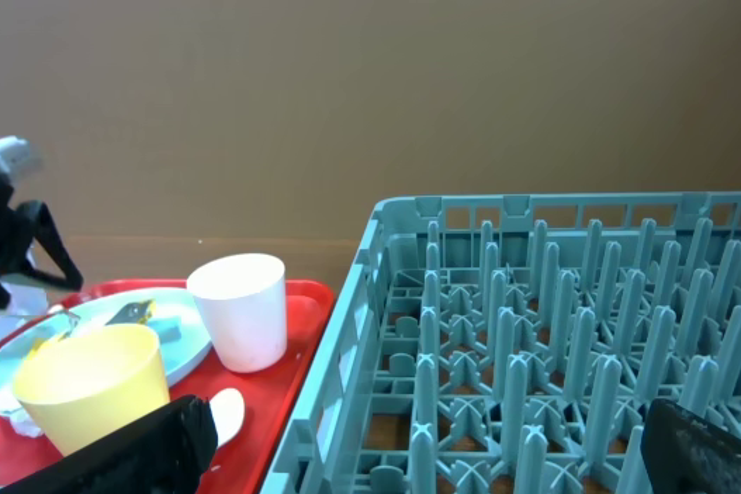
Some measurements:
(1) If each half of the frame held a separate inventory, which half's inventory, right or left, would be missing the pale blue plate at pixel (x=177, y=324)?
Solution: right
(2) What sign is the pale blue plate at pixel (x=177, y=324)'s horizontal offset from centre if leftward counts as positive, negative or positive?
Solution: positive
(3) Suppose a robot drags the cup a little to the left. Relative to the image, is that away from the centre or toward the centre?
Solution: away from the centre
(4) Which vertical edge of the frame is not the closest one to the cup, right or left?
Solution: right
